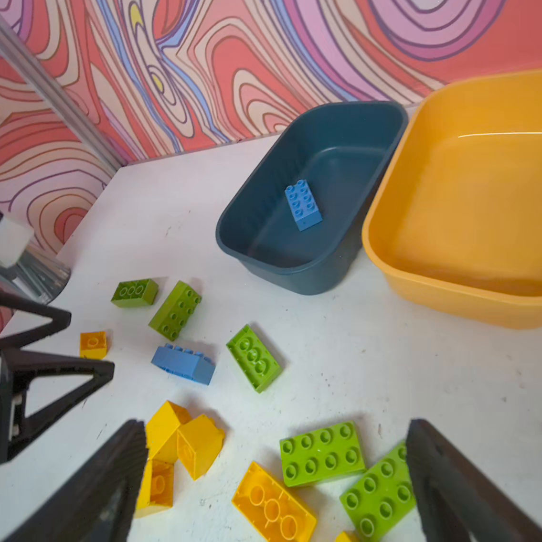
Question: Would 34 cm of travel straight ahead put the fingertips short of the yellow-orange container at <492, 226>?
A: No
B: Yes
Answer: A

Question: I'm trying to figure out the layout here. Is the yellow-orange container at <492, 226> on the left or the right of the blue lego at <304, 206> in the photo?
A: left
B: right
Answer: B

